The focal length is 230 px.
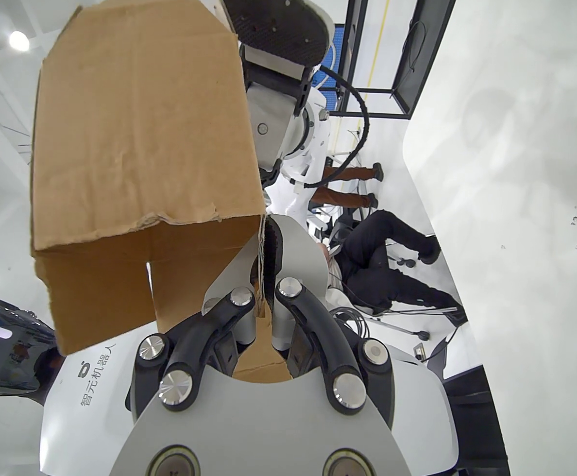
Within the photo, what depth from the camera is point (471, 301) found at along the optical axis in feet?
0.905

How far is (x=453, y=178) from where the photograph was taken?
0.320m

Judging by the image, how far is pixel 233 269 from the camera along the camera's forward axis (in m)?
0.098

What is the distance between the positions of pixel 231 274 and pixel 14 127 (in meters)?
5.123

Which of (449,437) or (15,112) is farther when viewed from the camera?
(15,112)

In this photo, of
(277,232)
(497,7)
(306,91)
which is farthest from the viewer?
(497,7)

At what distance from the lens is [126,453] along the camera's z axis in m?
0.046

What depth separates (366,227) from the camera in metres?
1.132

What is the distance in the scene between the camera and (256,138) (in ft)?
0.574

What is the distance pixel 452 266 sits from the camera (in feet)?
1.023

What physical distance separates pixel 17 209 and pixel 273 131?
16.173ft

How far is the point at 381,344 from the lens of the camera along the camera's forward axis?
7.6 cm

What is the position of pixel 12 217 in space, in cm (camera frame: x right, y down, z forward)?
(-410.7, -28.6, 293.8)

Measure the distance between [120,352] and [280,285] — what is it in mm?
348

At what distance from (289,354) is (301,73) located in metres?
0.146

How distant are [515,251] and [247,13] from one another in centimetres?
29.5

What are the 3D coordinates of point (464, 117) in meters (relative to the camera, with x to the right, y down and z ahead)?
(0.232, -0.159, 0.299)

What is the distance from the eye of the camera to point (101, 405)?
10.57 inches

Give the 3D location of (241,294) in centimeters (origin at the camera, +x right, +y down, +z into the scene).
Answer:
(-1.8, 2.0, 8.4)

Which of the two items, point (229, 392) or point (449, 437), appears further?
point (449, 437)

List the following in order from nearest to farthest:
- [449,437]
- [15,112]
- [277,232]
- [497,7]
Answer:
[277,232], [497,7], [449,437], [15,112]

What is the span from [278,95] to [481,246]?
275 mm

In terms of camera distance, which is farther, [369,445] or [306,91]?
[306,91]
